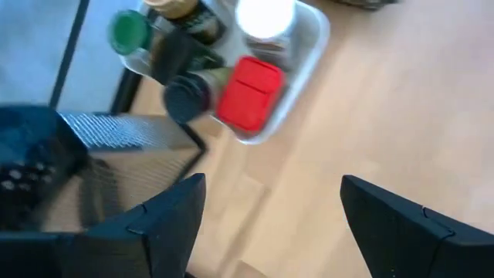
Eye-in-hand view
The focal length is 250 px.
If I add a logo on one half, which half keeps it off the grater, right or left?
right
If the robot clears objects from left to right in the image, which does it pick first, the red packet at pixel x=248, y=92 or the green-lidded jar at pixel x=126, y=31?
the green-lidded jar
After a quarter turn clockwise of the image, which of the white-lidded jar at pixel x=265, y=15 or the red packet at pixel x=248, y=92 lies closer to the right edge?
the white-lidded jar
If this image is rotated 90 degrees clockwise, would the grater end up below or above the gripper?
above
Calling sorted(objects, key=lambda o: o.y) on pixel coordinates with y pointing down, which is last, the green-lidded jar at pixel x=126, y=31 or the grater?
the grater
Would a leftward swipe starting at the white-lidded jar at pixel x=265, y=15, as seen by the camera, head toward the green-lidded jar at pixel x=126, y=31?
yes
